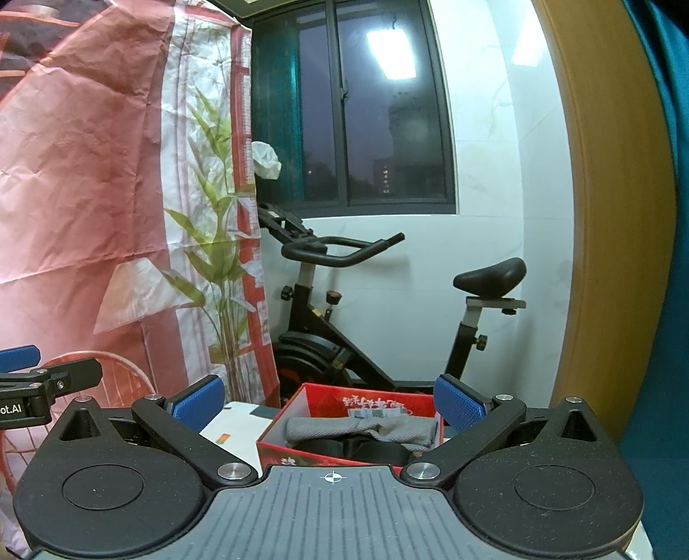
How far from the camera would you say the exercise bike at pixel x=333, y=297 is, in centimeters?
108.7 centimeters
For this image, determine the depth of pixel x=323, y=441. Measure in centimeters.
55.5 centimeters
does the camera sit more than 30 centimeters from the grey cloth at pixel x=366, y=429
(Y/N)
Y
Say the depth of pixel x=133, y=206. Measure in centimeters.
52.6 centimeters
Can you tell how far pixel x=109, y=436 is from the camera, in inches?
2.5 inches
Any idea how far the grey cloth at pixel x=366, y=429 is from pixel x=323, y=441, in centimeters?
8.3 centimeters
